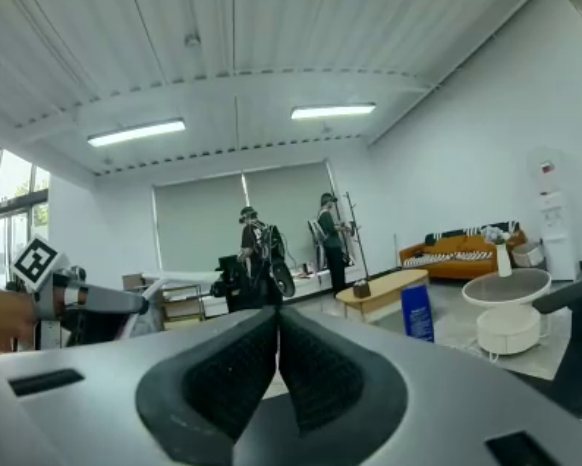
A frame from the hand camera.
1. Looking at this photo, is the spot at pixel 455,176 farther from the camera than the spot at pixel 252,151?
(A) Yes
(B) No
B
2. Looking at this photo, is the spot at pixel 425,245 farther from the camera than the spot at pixel 463,200?
(A) Yes
(B) No
A
3. Looking at this photo, is the spot at pixel 229,285 farther from the camera than the spot at pixel 302,151?
(A) Yes
(B) No
B
4. I want to know how far the spot at pixel 455,176 is from the spot at pixel 425,245.
(A) 2.4 metres
(B) 1.2 metres
B
5. What's the as-the-crow-flies distance from the spot at pixel 229,285 to the spot at pixel 463,200?
(A) 3.7 metres
(B) 0.4 metres
(C) 0.8 metres
(D) 1.7 metres
A
6. the depth at the spot at pixel 157,200?
(A) 3.8 metres
(B) 7.1 metres
A
7. How far is the spot at pixel 252,151 away from the spot at pixel 302,151?
(A) 7.2 metres
(B) 1.0 metres
(C) 1.9 metres
(D) 3.8 metres
B
